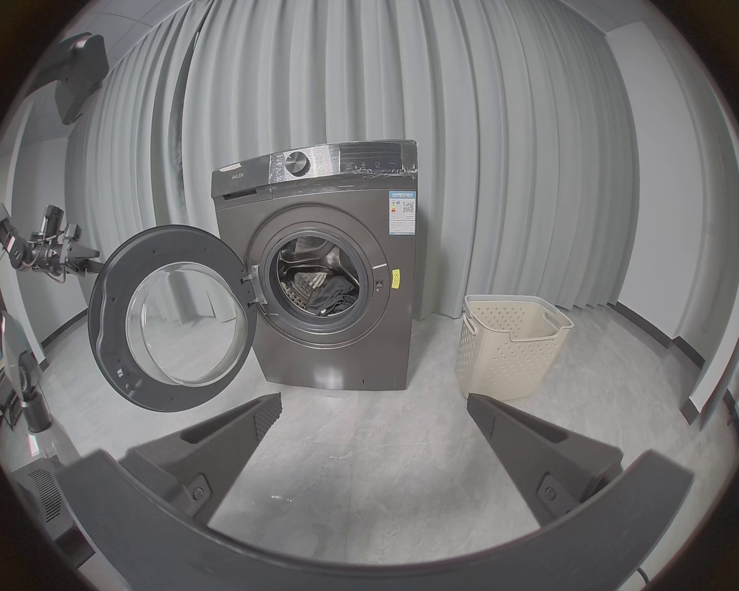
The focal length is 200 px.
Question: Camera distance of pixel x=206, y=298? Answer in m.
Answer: 1.184

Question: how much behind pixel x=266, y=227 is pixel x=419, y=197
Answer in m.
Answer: 0.439

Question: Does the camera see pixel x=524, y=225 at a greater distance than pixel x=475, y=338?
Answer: Yes.

